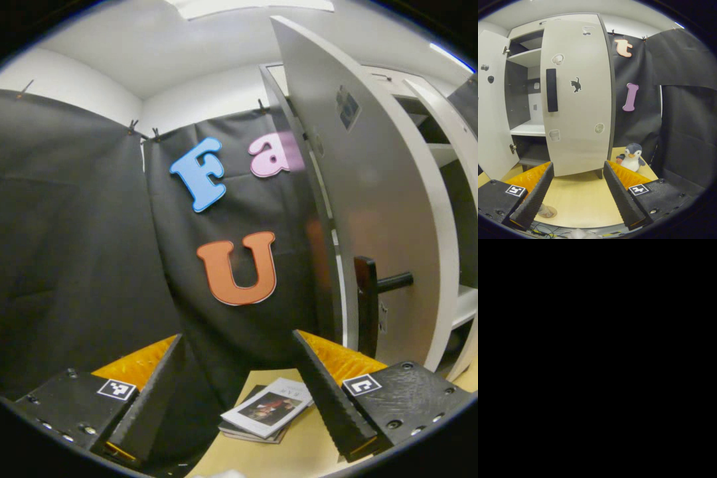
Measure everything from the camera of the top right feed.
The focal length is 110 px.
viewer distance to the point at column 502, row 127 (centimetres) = 33.0
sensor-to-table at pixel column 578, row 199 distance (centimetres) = 37.0
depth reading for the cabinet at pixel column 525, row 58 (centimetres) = 38.0
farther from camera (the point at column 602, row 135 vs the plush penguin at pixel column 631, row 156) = plush penguin at pixel column 631, row 156
